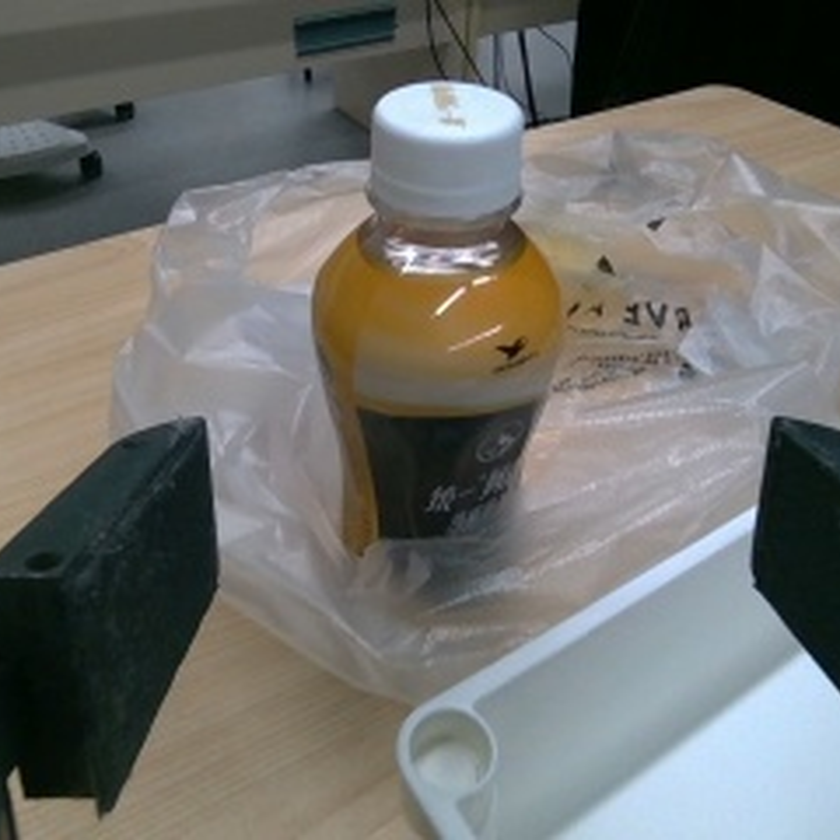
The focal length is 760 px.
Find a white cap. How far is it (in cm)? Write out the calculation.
Position in the image: (446, 124)
Edges: (371, 145), (521, 154)
Size in the image = sqrt((521 - 371)^2 + (154 - 145)^2) = 150 px
True size ≈ 2.9 cm
Distance = focal length * true size / size in the image = 760 * 2.9 / 150 = 14.7 cm
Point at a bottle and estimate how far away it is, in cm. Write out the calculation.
Position in the image: (435, 288)
Edges: (313, 330), (559, 295)
Size in the image = sqrt((559 - 313)^2 + (330 - 295)^2) = 248 px
True size ≈ 5.4 cm
Distance = focal length * true size / size in the image = 760 * 5.4 / 248 = 16.5 cm
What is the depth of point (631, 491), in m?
0.18
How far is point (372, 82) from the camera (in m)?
1.86
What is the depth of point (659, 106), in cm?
59.2
